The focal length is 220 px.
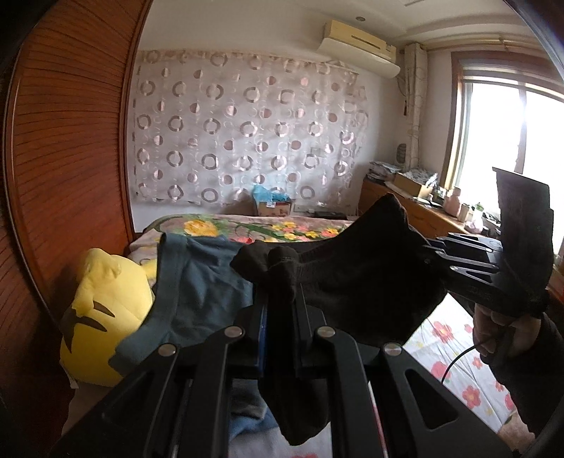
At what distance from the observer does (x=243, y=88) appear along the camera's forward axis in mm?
1520

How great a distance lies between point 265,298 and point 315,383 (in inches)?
2.10

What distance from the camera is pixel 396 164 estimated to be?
6.892ft

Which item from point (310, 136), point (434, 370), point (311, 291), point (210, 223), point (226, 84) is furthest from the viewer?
point (310, 136)

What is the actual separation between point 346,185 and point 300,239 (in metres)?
1.18

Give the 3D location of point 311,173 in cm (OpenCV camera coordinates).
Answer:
(30.7, -58.8, 201.5)

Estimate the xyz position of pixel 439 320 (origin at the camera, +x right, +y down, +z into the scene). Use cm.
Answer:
(35.6, 19.1, 35.8)

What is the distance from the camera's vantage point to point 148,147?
5.047ft

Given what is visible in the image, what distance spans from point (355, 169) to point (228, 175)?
1.27 meters

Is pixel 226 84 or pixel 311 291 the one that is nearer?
pixel 311 291

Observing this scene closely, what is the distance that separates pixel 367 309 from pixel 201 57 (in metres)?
2.06

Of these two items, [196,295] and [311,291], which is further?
[196,295]

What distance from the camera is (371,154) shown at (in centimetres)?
205.3

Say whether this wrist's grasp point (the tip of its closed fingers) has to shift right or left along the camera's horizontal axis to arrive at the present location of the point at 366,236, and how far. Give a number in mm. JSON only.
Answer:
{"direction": "right", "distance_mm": 81}

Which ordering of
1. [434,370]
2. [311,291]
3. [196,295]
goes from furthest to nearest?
[434,370]
[196,295]
[311,291]

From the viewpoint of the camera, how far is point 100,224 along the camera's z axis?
65.6 centimetres

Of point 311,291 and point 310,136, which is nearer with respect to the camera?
point 311,291

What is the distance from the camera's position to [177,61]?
1243mm

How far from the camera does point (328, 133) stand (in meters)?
1.85

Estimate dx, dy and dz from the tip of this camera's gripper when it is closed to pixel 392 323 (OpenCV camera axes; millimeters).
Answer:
(96, 40, 24)

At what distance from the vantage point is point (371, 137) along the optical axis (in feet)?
6.45

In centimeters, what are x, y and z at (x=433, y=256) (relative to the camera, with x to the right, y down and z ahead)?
(13.4, 1.9, 15.4)

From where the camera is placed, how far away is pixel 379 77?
1658 millimetres

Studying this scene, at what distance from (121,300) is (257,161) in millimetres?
1695

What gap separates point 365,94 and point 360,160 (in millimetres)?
718

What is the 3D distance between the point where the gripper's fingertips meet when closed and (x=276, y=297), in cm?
2.9

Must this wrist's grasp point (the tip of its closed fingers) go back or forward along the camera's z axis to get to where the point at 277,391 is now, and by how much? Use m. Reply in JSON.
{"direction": "back", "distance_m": 0.039}
